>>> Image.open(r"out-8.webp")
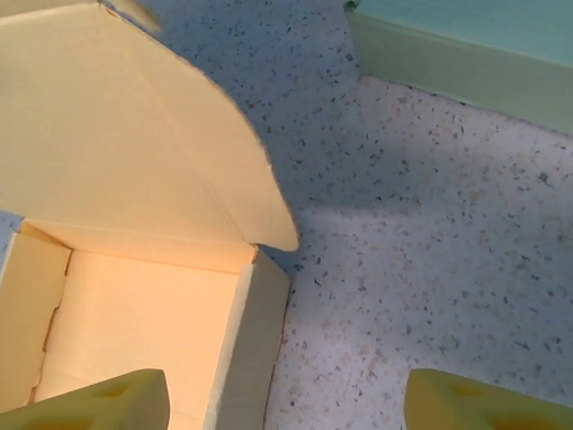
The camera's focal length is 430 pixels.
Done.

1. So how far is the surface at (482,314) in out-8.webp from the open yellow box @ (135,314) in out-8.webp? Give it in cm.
~17.0 centimetres
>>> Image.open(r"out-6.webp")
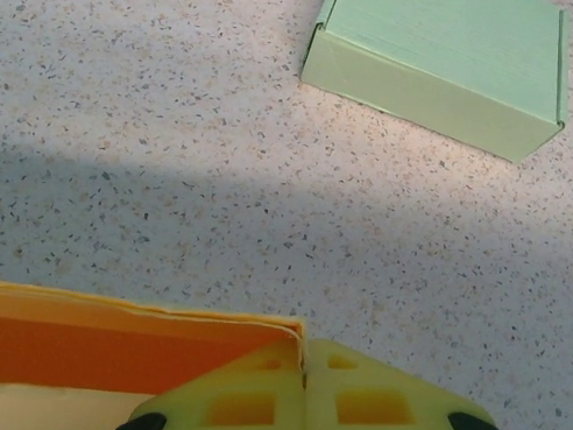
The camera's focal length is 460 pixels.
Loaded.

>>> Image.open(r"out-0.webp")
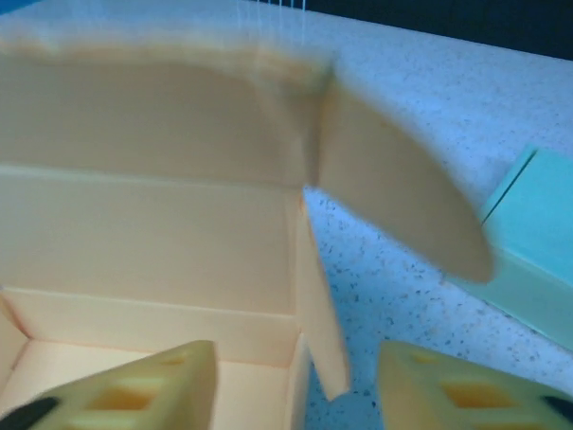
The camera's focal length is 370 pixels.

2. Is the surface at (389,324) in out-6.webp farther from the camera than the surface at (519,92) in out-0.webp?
no
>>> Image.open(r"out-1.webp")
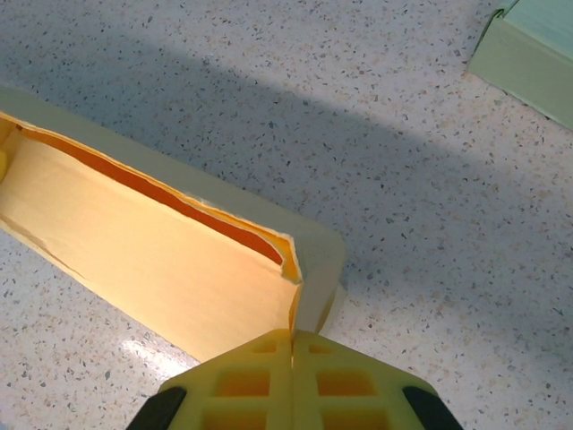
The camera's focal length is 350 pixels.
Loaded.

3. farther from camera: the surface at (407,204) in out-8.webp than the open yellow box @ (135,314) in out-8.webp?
no
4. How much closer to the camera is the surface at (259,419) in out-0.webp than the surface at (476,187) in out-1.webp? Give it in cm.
3.2 centimetres
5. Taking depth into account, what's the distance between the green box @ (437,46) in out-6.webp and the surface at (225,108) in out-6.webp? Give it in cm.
~12.5 centimetres
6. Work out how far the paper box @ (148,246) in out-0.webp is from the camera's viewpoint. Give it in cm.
~12.7 centimetres
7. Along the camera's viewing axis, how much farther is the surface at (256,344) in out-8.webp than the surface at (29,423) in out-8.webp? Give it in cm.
~10.8 centimetres
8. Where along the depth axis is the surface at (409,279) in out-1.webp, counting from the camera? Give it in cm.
~19.8 centimetres
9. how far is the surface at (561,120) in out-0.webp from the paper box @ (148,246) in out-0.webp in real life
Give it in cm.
~38.4 centimetres
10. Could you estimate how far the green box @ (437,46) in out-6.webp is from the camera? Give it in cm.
~25.2 centimetres
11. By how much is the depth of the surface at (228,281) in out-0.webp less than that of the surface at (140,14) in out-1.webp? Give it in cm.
13.3 centimetres
